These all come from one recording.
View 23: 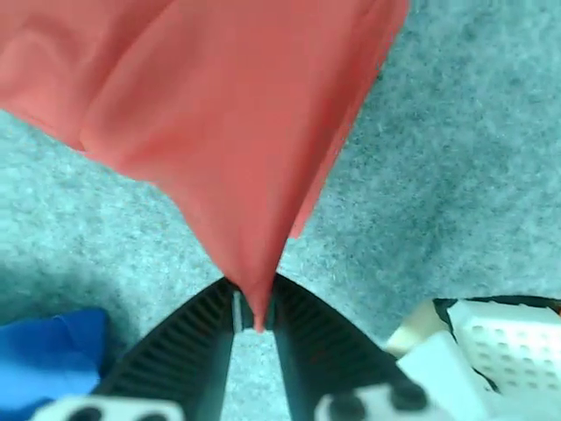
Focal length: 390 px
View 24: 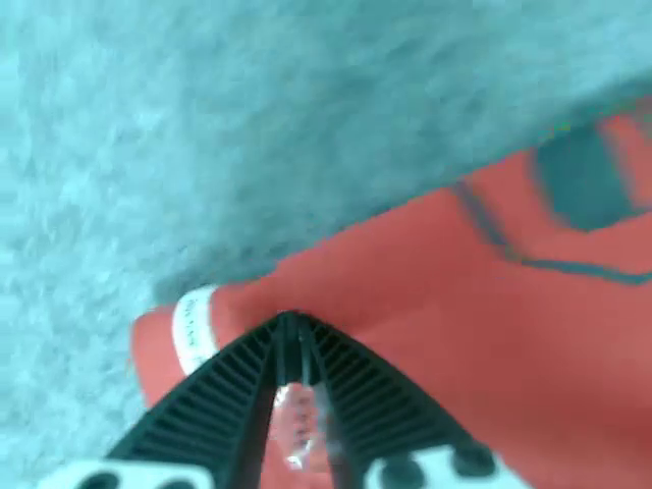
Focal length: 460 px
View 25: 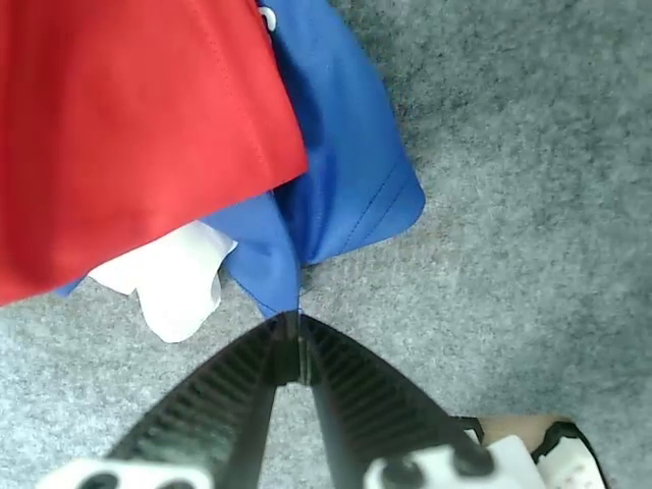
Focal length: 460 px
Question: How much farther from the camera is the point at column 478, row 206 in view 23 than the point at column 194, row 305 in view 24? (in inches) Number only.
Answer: 2.1

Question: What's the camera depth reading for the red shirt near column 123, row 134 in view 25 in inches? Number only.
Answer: 5.0

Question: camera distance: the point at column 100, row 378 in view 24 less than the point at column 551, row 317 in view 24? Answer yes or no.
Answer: no

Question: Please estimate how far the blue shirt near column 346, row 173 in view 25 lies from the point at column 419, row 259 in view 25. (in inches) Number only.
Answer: 2.6

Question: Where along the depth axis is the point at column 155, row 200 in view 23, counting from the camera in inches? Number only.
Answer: 6.9

